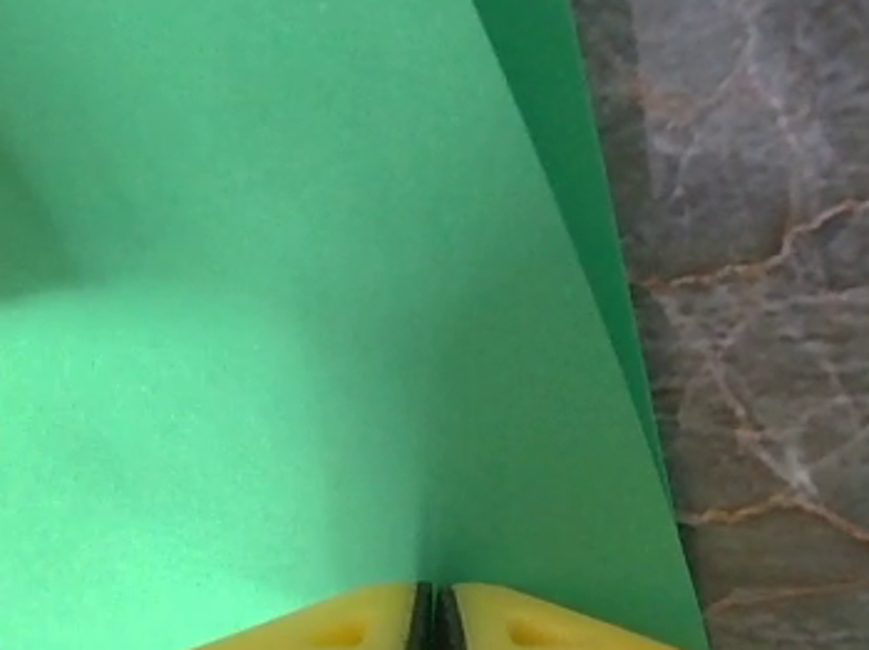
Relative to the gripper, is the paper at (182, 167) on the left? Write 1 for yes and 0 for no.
1
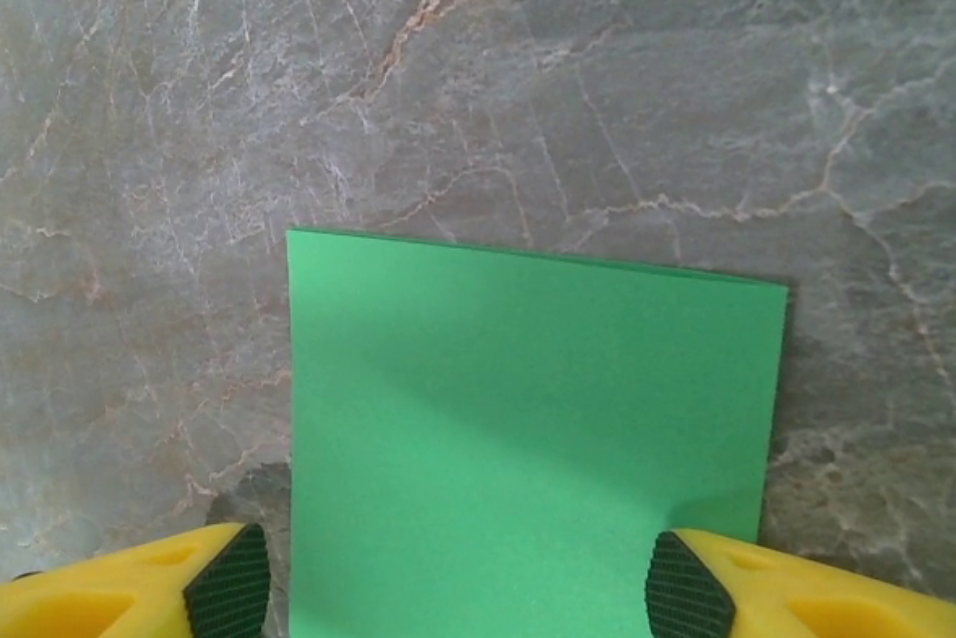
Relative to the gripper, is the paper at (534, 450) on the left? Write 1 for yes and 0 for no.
0
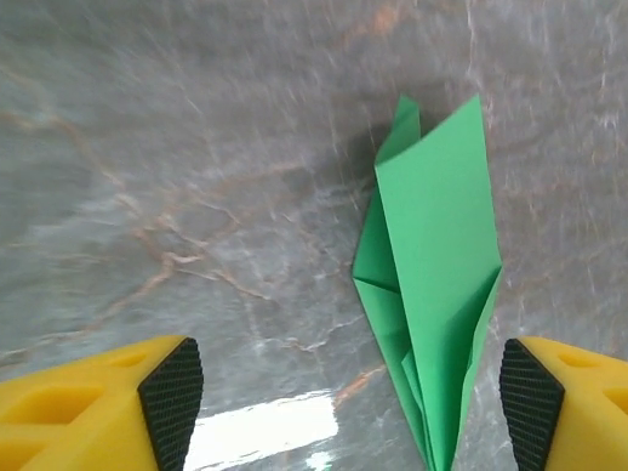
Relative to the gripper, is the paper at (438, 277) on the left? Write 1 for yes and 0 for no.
0
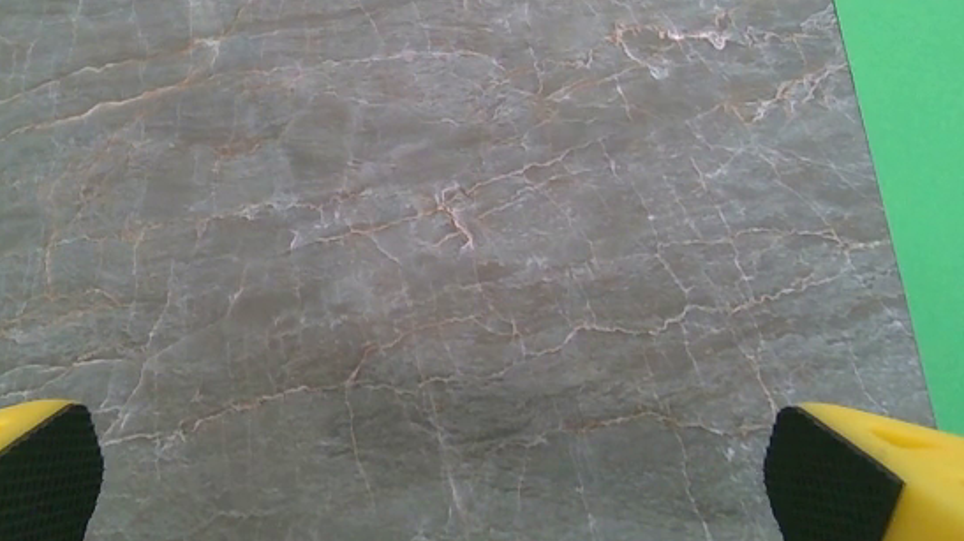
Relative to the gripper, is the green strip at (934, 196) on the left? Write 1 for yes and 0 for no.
0
